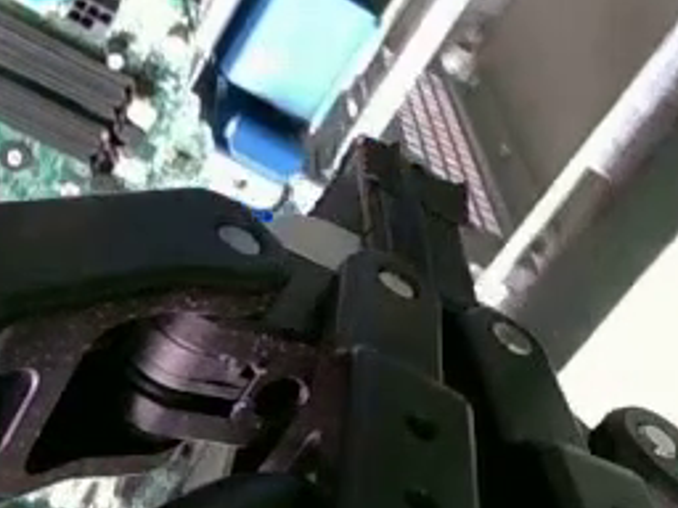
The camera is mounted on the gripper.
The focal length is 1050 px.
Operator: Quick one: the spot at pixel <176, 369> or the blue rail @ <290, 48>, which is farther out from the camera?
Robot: the blue rail @ <290, 48>
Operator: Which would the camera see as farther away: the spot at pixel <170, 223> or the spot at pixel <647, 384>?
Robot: the spot at pixel <647, 384>
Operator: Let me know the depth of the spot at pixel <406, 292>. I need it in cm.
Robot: about 12.0 cm
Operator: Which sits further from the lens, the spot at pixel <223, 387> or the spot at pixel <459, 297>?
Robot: the spot at pixel <459, 297>
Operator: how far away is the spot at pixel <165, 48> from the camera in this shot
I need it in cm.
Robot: about 35.1 cm
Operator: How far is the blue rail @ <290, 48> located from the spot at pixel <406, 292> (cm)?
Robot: about 10.4 cm
